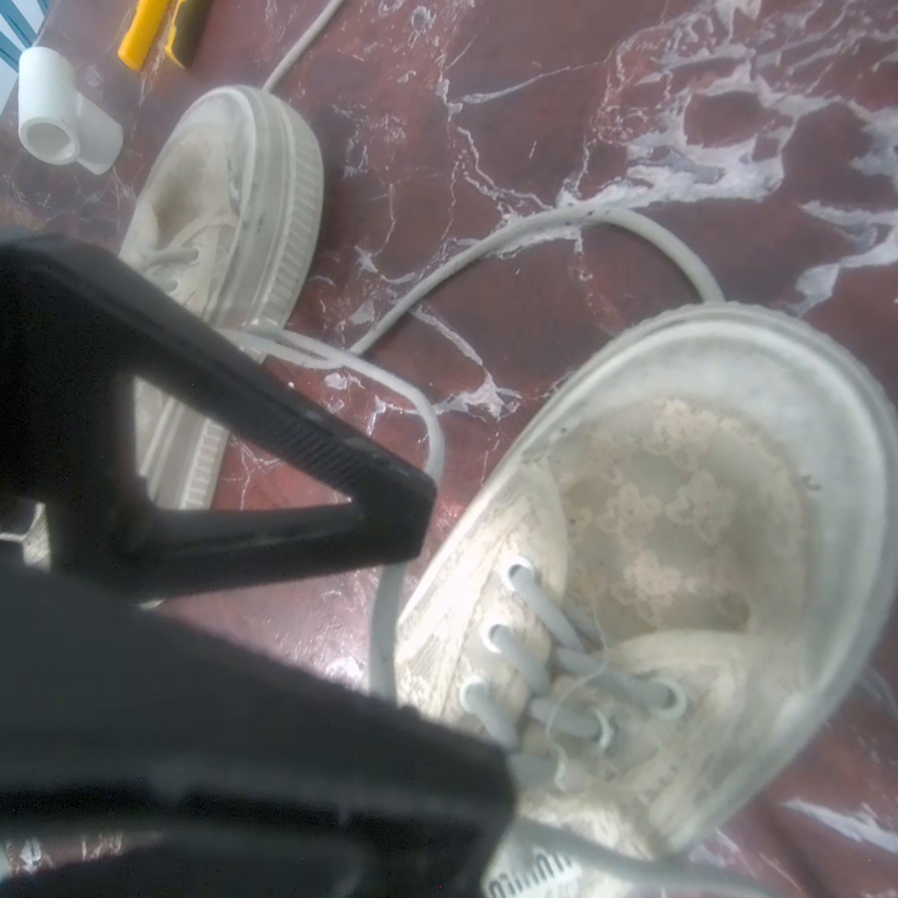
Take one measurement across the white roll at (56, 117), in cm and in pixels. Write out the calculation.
Physical span ≈ 5.0 cm
Opposite edges: (23, 144), (83, 96)
Span in the image = √((83 - 23)² + (144 - 96)²) = 77 px
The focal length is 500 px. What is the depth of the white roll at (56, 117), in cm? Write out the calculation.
Depth = focal length · physical span / span in the image = 500 · 5.0 / 77 = 32.5 cm
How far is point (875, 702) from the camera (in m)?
0.13
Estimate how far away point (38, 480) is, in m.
0.09
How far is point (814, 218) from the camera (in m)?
0.16
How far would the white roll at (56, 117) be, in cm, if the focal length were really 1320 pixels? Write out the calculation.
Depth = focal length · physical span / span in the image = 1320 · 5.0 / 77 = 85.7 cm
